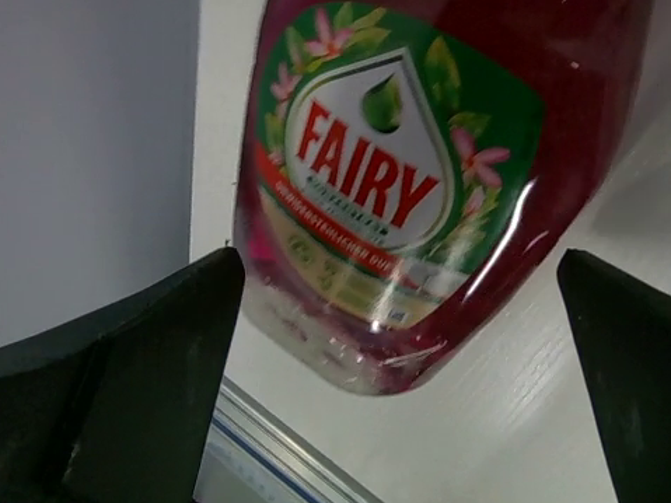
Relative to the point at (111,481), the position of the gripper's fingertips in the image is higher.
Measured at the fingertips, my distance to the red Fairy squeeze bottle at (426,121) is 54 mm.
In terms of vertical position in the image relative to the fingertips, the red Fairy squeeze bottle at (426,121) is further up.
